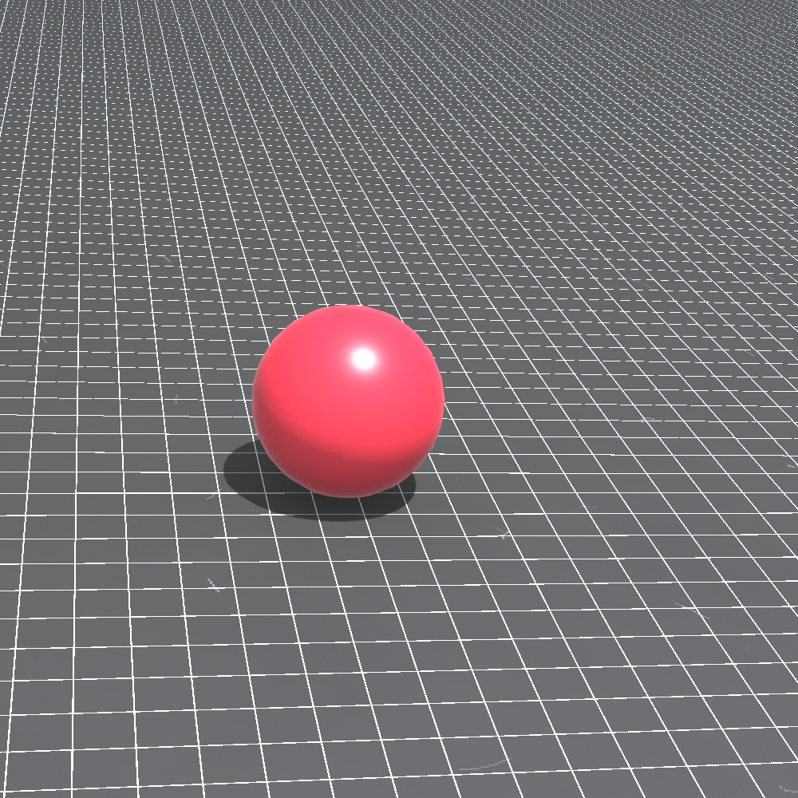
- Is the spot at pixel (448, 695) nearer the camera than the spot at pixel (294, 368), or is it the reverse?
- the spot at pixel (448, 695)
- Next, the distance between the spot at pixel (290, 424) and the ball at pixel (347, 400). (in centimeters)
- 1.8 centimeters
- Please verify whether the lens is less than 70 centimeters from the ball at pixel (347, 400).
- yes
- quick q: the spot at pixel (380, 365) under 100 centimeters from the cam?
- yes
- At what distance from the camera does the spot at pixel (290, 424) appear in centimeters?
- 43.7 centimeters
- If I'm looking through this camera, how far away is the spot at pixel (222, 764) in centimeters?
- 34.1 centimeters
